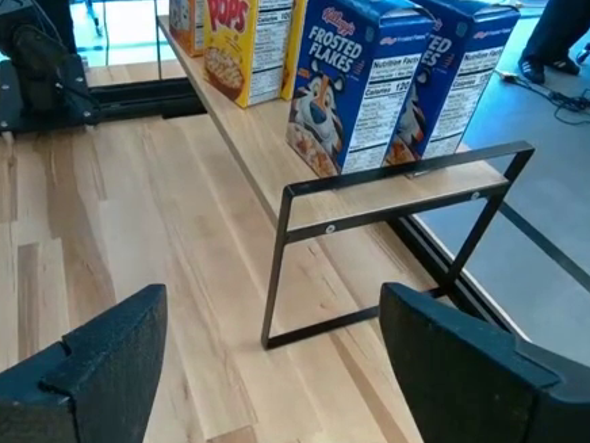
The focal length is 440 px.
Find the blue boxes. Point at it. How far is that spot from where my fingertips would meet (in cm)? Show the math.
Where the fingertips would meet: at (281, 300), depth ≈ 10.9 cm
Blue boxes: at (337, 75), depth ≈ 28.5 cm
Ahead = object depth − fingertip depth = 28.5 − 10.9 = 17.6 cm
Right of the fingertips ≈ 5.4 cm
Down from the fingertips ≈ -11.6 cm
Total distance = √(ahead² + right² + down²) = √(17.6² + 5.4² + (-11.6)²) = 21.8 cm
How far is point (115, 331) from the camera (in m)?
0.079
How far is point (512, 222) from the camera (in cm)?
187.6
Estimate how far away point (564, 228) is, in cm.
187.3
